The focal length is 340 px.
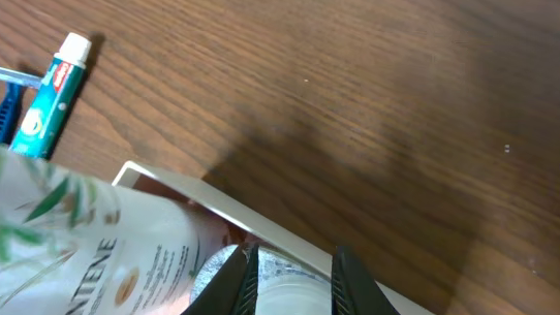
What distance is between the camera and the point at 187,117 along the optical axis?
25.8 cm

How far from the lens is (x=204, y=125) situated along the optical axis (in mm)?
255

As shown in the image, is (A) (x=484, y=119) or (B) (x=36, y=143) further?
(B) (x=36, y=143)

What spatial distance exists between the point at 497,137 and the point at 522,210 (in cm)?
5.0

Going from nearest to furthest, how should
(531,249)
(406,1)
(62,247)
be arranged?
(62,247) < (531,249) < (406,1)

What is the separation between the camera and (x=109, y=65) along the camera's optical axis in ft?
0.90

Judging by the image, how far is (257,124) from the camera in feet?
0.82

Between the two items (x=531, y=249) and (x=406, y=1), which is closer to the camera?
(x=531, y=249)

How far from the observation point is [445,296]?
0.21 meters

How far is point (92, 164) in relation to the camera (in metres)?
0.26

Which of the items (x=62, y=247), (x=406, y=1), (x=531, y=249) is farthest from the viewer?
(x=406, y=1)

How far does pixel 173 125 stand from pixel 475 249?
230mm

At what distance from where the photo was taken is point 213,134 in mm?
253

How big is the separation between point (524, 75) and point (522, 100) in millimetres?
18

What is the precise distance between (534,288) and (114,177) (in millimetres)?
299

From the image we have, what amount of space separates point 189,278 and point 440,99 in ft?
0.65

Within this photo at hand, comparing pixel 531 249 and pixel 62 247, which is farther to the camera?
pixel 531 249

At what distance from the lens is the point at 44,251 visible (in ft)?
0.27

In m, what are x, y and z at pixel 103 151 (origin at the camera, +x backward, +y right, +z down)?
(-0.263, -0.136, -0.005)

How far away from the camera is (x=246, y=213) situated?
21.3 cm

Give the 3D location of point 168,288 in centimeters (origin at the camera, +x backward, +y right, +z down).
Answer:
(-13.3, -4.3, 5.1)

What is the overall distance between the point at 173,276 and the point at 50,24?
274mm

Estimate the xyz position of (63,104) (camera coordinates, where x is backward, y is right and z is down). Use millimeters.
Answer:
(-261, -167, -41)
